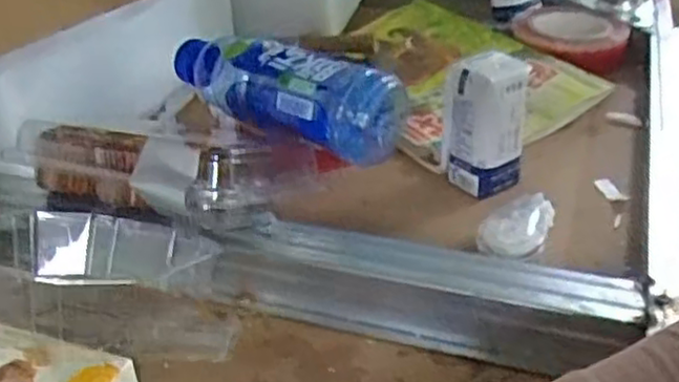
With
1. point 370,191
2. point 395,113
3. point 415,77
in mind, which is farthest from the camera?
point 415,77

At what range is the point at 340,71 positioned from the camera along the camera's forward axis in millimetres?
522

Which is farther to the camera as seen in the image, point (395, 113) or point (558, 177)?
point (558, 177)

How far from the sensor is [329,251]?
0.464m

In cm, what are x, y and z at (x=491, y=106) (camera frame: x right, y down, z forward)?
(11.0, -6.1, 52.8)

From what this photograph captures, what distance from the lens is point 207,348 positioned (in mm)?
443

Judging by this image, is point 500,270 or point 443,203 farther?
point 443,203

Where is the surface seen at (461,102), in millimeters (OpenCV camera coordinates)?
(89, -65, 532)

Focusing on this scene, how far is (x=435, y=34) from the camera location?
80.1 centimetres

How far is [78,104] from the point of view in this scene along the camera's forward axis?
1.954 feet

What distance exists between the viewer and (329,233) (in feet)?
1.565

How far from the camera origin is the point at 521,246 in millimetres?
492

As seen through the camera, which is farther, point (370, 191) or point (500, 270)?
point (370, 191)

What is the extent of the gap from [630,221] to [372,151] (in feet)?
0.636

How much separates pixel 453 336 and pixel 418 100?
0.310 metres

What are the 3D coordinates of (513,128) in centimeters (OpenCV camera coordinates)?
(12.9, -4.6, 54.3)

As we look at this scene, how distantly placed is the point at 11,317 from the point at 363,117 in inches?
10.35

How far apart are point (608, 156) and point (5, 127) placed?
1.625ft

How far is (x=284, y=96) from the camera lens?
52.8 cm

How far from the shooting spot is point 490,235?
502 millimetres

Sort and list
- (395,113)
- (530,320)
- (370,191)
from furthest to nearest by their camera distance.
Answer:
(370,191)
(395,113)
(530,320)

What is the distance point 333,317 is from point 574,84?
37.2 cm

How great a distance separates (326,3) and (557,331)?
586 millimetres
